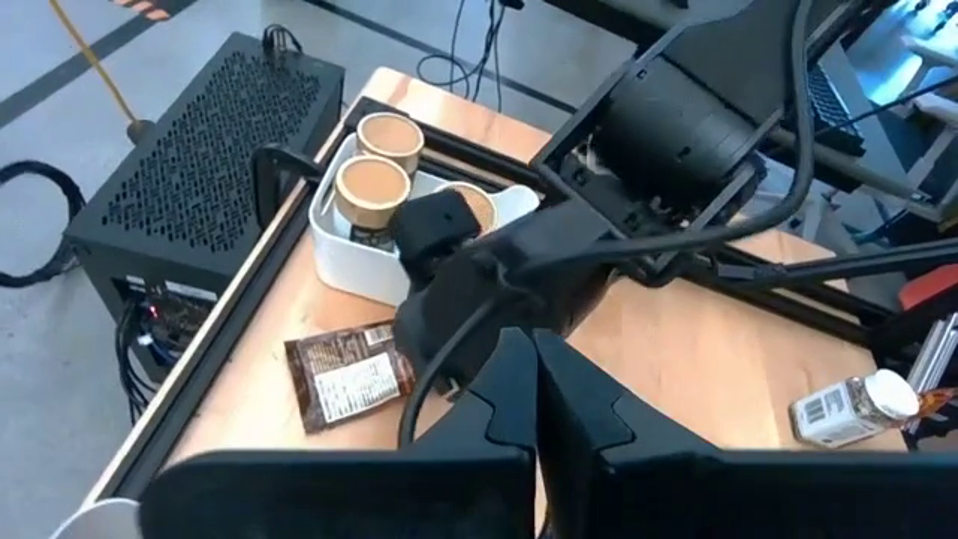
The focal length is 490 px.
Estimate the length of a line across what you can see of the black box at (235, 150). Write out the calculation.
Real size ≈ 62.1 cm
Edges: (107, 306), (312, 58)
Apparent size = √((312 − 107)² + (306 − 58)²) = 322 px
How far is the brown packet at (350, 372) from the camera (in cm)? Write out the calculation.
Real size ≈ 7.4 cm
Edges: (340, 330), (361, 413)
Apparent size = √((361 − 340)² + (413 − 330)²) = 86 px
Distance = focal length × real size / apparent size = 490 × 7.4 / 86 = 42.2 cm
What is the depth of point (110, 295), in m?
0.789
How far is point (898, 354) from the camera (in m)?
0.620
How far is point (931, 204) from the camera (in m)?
1.754
